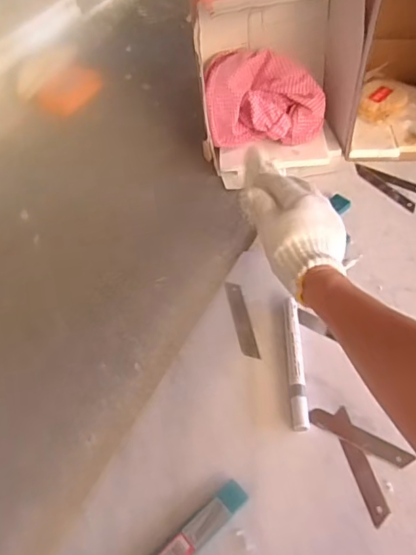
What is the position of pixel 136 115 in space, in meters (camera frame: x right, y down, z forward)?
(-0.112, -0.253, 0.800)

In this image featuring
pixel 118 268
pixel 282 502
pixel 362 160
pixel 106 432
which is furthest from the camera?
pixel 362 160

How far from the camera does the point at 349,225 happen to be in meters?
0.639

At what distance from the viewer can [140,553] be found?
1.426 ft

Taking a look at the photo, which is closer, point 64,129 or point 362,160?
point 362,160

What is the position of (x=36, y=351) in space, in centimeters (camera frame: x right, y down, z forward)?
(-18.3, 7.8, 56.6)

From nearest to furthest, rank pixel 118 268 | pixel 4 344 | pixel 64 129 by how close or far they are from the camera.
1. pixel 4 344
2. pixel 118 268
3. pixel 64 129

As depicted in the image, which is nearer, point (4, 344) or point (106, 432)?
point (106, 432)

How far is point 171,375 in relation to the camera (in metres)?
0.534

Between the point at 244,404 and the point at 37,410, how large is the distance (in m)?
0.203

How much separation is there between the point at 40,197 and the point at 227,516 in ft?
1.527

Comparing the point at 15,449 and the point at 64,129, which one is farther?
the point at 64,129

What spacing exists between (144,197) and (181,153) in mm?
89

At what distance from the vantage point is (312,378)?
517mm

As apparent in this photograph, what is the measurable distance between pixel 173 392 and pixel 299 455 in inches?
5.21

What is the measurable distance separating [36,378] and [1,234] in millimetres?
218

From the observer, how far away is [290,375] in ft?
1.708

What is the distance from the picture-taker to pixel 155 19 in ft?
3.218

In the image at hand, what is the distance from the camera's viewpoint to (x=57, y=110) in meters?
0.811

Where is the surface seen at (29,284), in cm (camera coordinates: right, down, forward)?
(-21.1, 0.8, 62.2)

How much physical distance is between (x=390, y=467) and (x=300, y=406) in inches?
3.62

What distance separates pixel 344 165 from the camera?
70.6 centimetres

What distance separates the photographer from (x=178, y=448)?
1.595 ft
